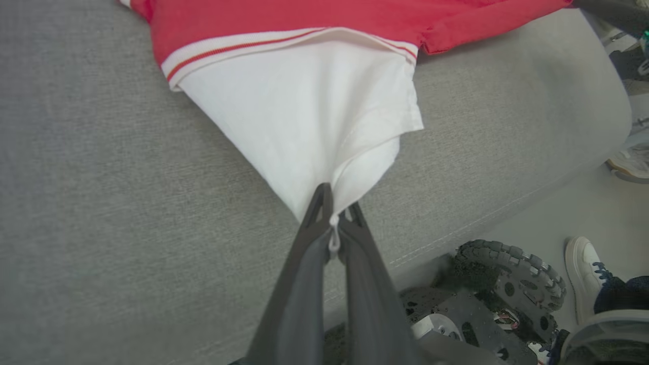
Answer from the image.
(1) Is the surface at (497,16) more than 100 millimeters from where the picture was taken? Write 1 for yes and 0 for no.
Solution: 1
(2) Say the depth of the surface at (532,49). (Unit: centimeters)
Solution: Roughly 29.7 centimeters.
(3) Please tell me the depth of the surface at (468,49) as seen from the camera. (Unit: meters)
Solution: Estimated at 0.251 meters.
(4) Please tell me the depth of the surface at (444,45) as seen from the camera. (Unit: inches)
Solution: Close to 8.6 inches.
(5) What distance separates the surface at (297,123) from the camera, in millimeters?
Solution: It's roughly 146 millimeters from the lens.
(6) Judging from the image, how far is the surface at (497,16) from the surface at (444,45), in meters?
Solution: Estimated: 0.061 meters.
